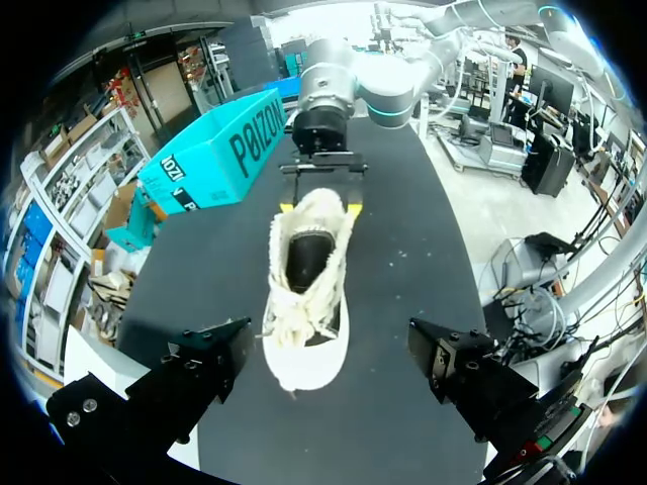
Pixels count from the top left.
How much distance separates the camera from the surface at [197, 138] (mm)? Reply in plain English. Along the camera's viewing axis, the surface at [197, 138] is 538 millimetres out.
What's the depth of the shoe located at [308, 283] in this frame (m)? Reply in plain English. The shoe located at [308, 283] sits 0.211 metres from the camera.
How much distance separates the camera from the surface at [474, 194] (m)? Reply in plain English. Along the camera's viewing axis, the surface at [474, 194] is 1.311 metres out.
